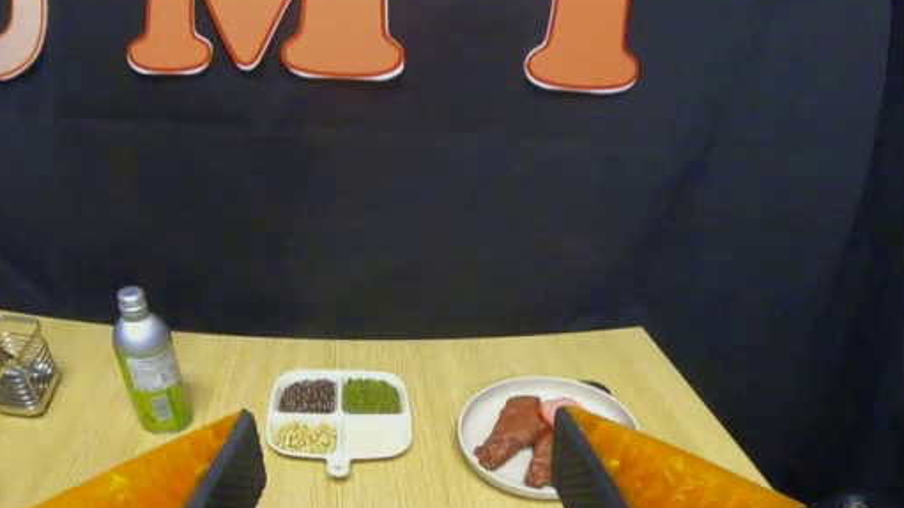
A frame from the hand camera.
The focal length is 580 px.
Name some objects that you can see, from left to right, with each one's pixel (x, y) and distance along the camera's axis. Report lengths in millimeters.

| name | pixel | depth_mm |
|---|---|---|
| green silver bottle | [142, 340] | 502 |
| white divided plate | [361, 438] | 562 |
| white divided plate | [476, 420] | 593 |

